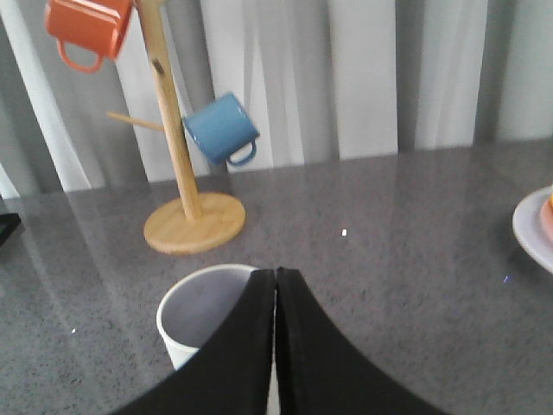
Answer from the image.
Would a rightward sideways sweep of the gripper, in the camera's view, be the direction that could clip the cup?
no
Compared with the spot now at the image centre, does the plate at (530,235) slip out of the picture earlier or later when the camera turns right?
later
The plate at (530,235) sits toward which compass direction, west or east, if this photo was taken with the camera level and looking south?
west
